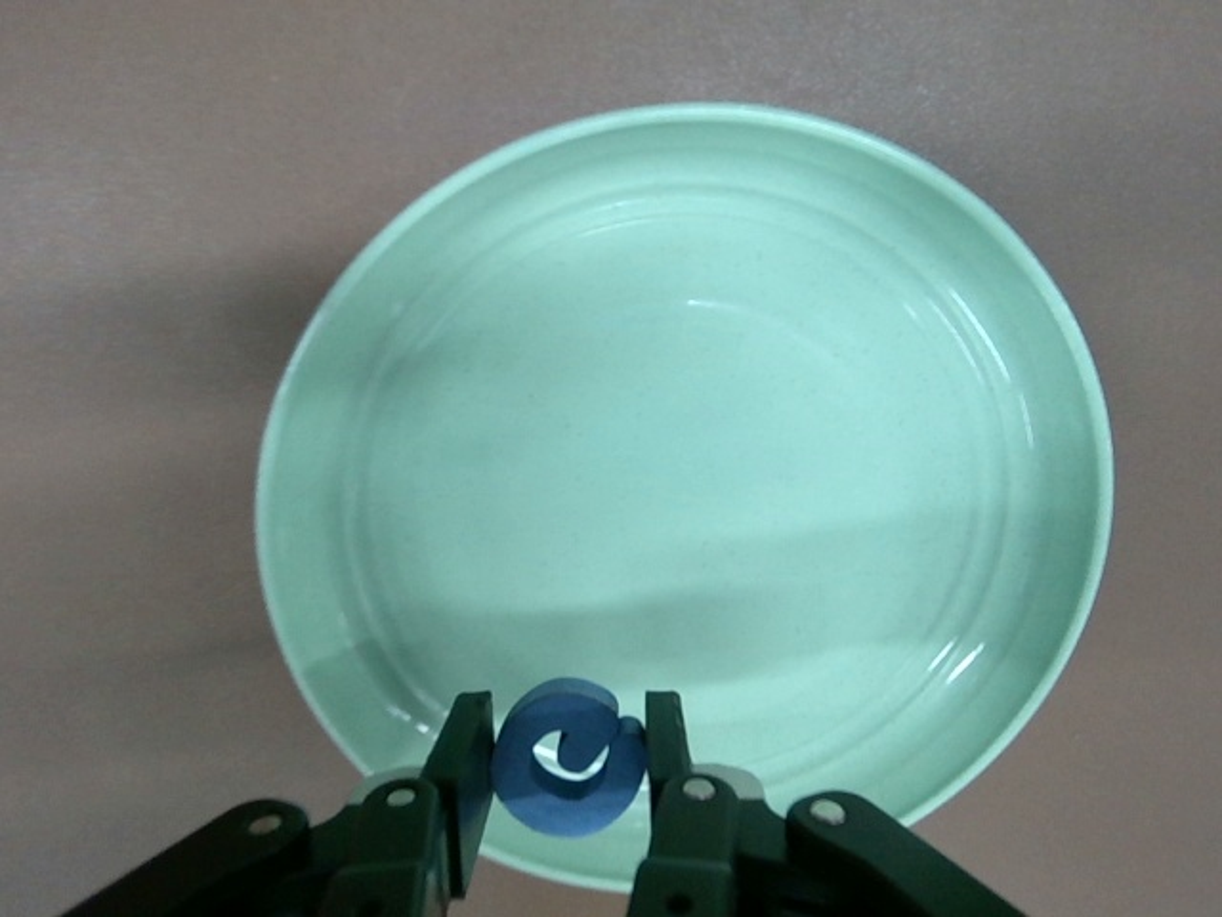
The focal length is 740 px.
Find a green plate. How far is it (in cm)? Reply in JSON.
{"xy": [707, 440], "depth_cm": 18.5}
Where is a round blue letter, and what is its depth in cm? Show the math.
Pixel: (569, 809)
Edges: (513, 706), (621, 814)
Apparent size = √((621 - 513)² + (814 - 706)²) = 153 px
Actual size ≈ 3.1 cm
Distance = focal length × actual size / apparent size = 740 × 3.1 / 153 = 15.0 cm
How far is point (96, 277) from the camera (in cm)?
17.3
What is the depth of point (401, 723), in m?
0.19
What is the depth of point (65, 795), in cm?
21.8
